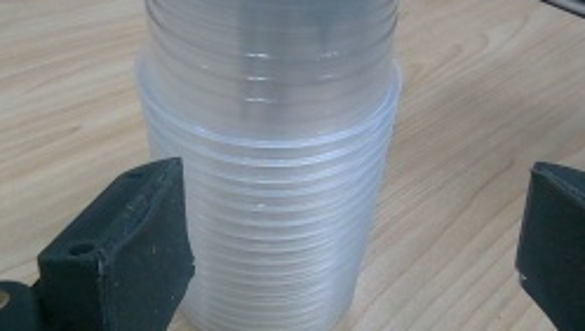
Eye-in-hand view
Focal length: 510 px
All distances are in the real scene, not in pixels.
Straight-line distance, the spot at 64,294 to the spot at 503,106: 29.0cm.
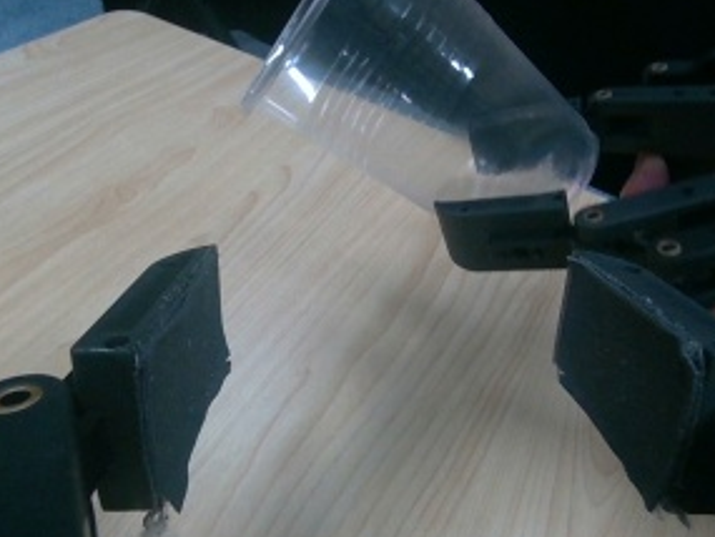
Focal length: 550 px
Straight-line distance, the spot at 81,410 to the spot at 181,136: 31.7cm.
